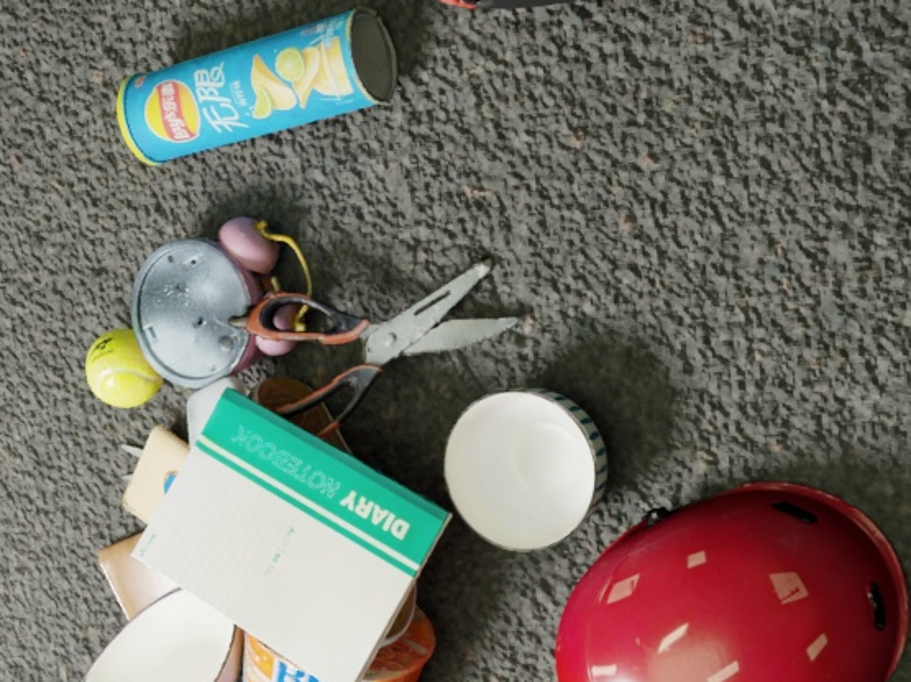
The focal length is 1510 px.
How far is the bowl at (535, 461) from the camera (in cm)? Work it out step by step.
Edges: (444, 470), (607, 470)
Actual size parallel to the image plane ≈ 11.7 cm
Apparent size = 607 − 444 = 163 px
Depth = focal length × actual size ÷ apparent size = 1510 × 11.7 ÷ 163 = 108.4 cm
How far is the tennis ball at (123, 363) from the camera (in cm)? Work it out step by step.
Edges: (98, 337), (140, 406)
Actual size parallel to the image plane ≈ 6.7 cm
Apparent size = √((140 − 98)² + (406 − 337)²) = 81 px
Depth = focal length × actual size ÷ apparent size = 1510 × 6.7 ÷ 81 = 124.9 cm
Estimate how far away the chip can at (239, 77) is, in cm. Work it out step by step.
Edges: (119, 131), (395, 49)
Actual size parallel to the image plane ≈ 21.6 cm
Apparent size = √((395 − 119)² + (131 − 49)²) = 288 px
Depth = focal length × actual size ÷ apparent size = 1510 × 21.6 ÷ 288 = 113.3 cm
